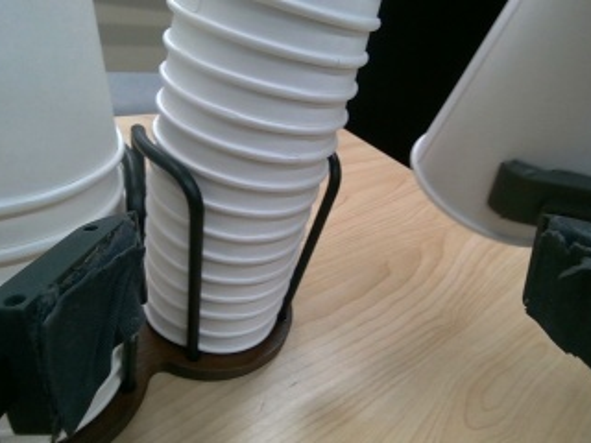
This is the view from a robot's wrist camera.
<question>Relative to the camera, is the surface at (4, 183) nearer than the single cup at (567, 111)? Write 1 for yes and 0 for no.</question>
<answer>1</answer>
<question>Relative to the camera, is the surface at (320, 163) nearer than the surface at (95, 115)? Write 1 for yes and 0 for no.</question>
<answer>0</answer>
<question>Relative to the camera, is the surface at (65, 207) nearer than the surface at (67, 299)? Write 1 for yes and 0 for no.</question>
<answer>0</answer>
